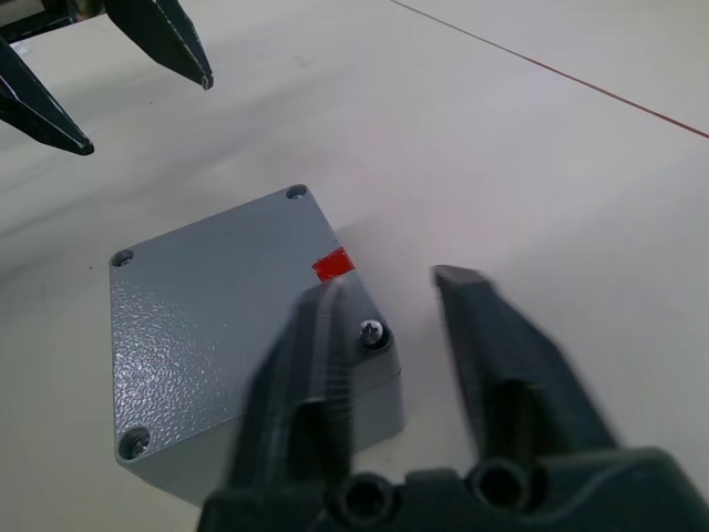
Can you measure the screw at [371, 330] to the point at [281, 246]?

about 0.041 m

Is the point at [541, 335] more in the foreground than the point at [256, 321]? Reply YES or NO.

YES

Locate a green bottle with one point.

not in view

